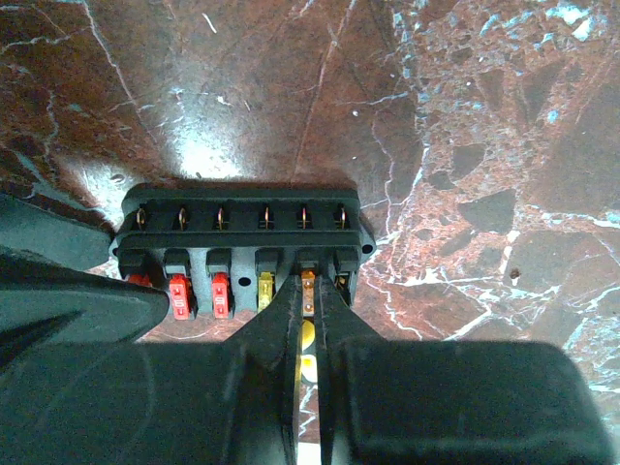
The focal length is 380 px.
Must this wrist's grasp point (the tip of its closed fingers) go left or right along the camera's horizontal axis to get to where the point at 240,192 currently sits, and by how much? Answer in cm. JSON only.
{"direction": "left", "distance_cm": 2.3}

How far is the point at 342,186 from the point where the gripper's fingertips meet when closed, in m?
0.043

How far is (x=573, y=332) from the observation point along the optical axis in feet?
0.765

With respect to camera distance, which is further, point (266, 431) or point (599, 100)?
point (599, 100)

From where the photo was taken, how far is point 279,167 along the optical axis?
149 mm

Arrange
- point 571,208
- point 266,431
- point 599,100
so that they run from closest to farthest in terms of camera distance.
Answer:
point 266,431, point 599,100, point 571,208

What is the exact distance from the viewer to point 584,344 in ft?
0.793

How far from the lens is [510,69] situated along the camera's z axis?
0.134m

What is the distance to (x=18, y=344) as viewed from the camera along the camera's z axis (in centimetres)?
9.6

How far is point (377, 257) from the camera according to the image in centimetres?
18.1

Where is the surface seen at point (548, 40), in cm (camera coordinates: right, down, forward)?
(8.1, -6.7, 13.0)

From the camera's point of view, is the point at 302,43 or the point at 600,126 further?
the point at 600,126

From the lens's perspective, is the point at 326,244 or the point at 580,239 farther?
the point at 580,239

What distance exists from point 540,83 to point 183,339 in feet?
0.657

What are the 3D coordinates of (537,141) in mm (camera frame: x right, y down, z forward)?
(91, -38, 153)

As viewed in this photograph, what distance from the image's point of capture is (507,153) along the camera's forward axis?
0.155 meters

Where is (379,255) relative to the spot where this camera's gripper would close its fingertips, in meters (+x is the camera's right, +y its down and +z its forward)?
(0.037, -0.009, 0.032)

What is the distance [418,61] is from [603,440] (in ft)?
0.415

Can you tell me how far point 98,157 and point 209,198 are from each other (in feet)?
0.140

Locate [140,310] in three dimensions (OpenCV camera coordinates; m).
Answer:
(-0.057, 0.025, 0.126)

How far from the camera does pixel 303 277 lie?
0.137 metres

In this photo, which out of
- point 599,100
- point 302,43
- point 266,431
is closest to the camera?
point 266,431

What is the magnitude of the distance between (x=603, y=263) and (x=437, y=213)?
0.105m

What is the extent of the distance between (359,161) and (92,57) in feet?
0.321

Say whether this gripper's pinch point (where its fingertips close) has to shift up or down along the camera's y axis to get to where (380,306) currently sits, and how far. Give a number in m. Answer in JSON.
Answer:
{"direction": "down", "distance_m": 0.020}

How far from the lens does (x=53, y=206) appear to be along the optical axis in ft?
0.492

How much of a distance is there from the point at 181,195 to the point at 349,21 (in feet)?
0.281
